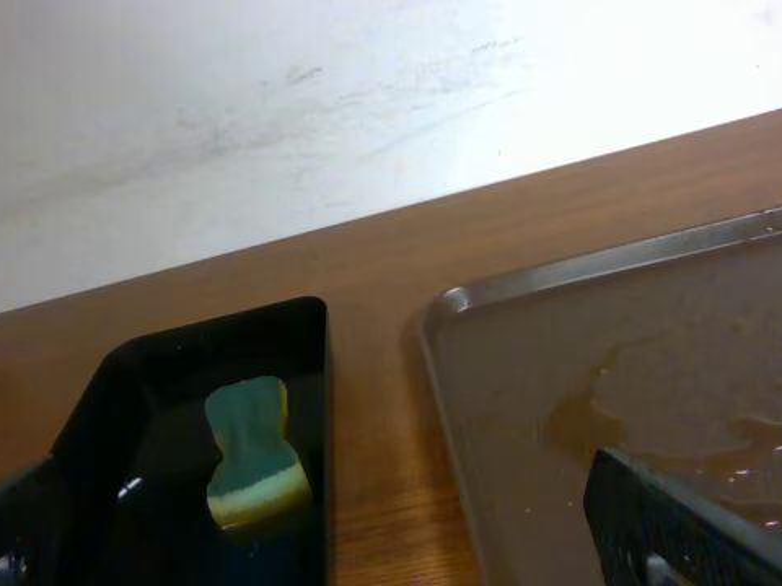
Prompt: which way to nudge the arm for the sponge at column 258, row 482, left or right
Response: Left, no doubt.

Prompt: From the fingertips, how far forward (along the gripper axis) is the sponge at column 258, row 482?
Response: 0.140 meters or so.

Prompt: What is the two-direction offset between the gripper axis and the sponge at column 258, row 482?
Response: Move the gripper 0.039 meters to the left and 0.144 meters down.

